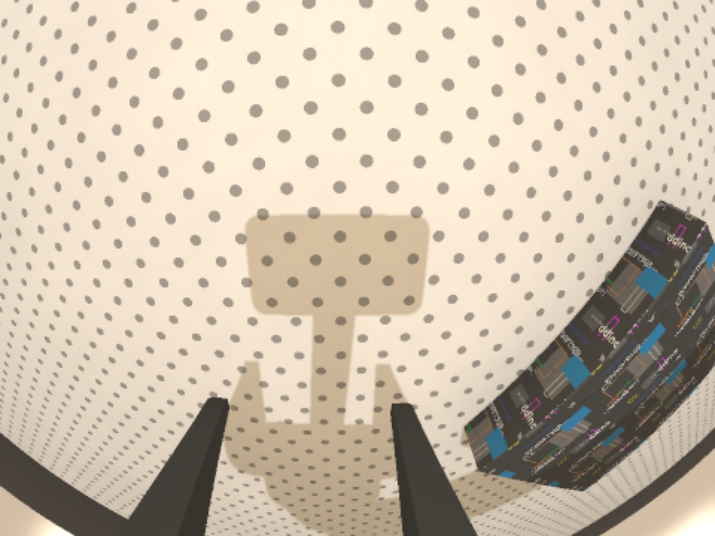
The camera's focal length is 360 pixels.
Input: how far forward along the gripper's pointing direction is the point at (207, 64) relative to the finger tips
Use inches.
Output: 1.8 in
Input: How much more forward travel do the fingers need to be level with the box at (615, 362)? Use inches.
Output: 0.5 in
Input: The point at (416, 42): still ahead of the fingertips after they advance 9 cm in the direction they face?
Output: no
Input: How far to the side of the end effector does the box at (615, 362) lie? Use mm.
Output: 125 mm right
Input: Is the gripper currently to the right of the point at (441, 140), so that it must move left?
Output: no
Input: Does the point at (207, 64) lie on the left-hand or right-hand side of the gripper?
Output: left
